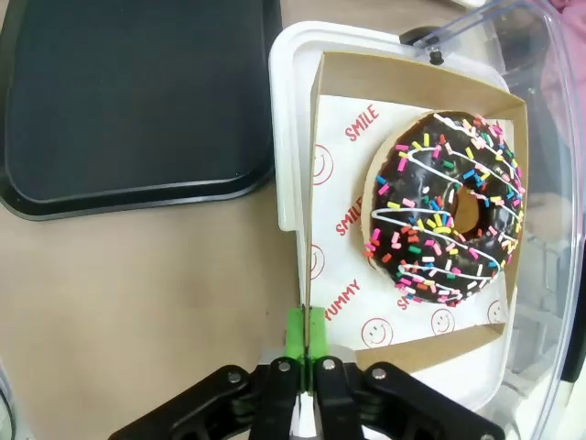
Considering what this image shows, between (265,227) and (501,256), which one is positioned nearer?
(501,256)

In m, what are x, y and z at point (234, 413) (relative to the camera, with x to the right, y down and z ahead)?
(-0.018, 0.057, 0.088)

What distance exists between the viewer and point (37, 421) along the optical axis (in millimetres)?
224

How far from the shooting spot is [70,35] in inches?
8.33

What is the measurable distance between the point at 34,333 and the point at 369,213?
302 millimetres

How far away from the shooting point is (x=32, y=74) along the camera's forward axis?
205 millimetres

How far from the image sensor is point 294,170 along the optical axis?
0.256 meters

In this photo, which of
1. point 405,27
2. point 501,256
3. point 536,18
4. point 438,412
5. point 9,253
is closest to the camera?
point 438,412

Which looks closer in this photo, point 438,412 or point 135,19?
point 438,412

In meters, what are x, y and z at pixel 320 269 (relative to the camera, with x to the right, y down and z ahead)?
(0.012, 0.019, 0.147)

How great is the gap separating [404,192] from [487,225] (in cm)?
4.6

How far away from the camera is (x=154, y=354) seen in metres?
0.258

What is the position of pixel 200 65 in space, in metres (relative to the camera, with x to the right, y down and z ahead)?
(-0.079, -0.137, 0.250)

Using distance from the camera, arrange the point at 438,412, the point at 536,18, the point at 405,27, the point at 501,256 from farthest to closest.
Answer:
the point at 405,27 > the point at 536,18 > the point at 501,256 > the point at 438,412

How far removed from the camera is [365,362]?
14.9cm

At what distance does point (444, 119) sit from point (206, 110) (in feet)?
0.648

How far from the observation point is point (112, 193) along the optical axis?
0.239 metres

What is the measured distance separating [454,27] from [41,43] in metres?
0.366

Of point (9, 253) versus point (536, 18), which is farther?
point (9, 253)

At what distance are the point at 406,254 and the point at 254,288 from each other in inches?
6.96

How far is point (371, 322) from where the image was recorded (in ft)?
0.505

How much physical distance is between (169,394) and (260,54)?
1.042 feet

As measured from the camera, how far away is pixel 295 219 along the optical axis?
25.8 centimetres
